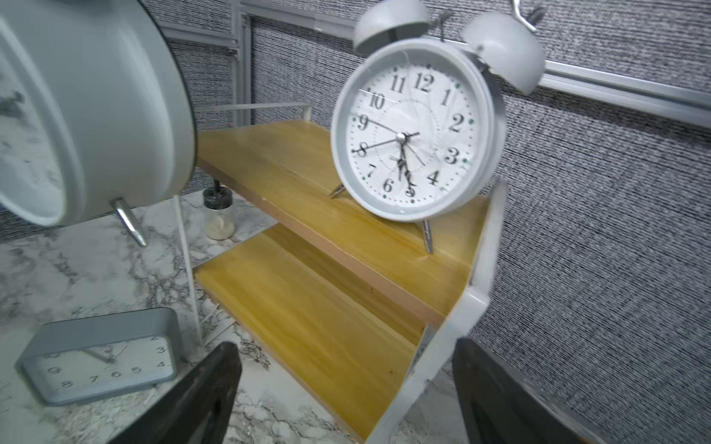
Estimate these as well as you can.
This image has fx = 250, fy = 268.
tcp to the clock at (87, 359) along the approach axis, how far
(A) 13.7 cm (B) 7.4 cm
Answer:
(A)
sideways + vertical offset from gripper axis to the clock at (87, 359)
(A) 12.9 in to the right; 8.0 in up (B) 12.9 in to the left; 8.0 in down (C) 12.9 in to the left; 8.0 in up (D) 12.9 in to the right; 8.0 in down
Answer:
(B)
